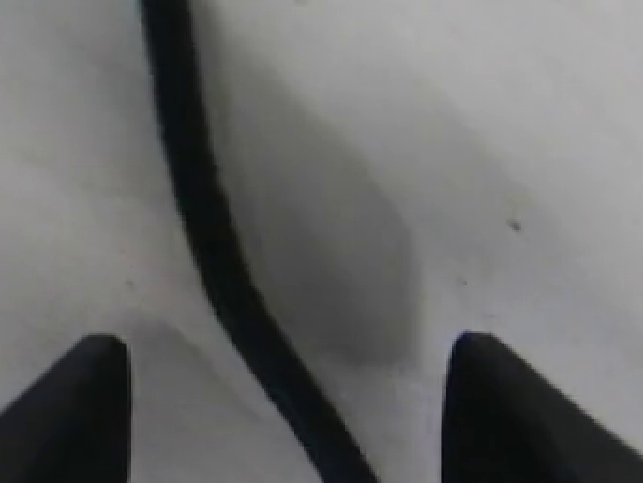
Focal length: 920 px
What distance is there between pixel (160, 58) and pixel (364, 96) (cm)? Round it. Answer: around 3 centimeters
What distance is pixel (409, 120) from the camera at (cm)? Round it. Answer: around 13 centimeters
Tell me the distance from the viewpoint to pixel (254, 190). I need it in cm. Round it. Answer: around 13 centimeters
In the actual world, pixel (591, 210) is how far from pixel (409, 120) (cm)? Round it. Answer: around 3 centimeters
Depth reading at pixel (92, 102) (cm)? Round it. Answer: around 12 centimeters
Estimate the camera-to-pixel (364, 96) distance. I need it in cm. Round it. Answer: around 13 centimeters
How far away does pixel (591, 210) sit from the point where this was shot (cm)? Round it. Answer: around 14 centimeters
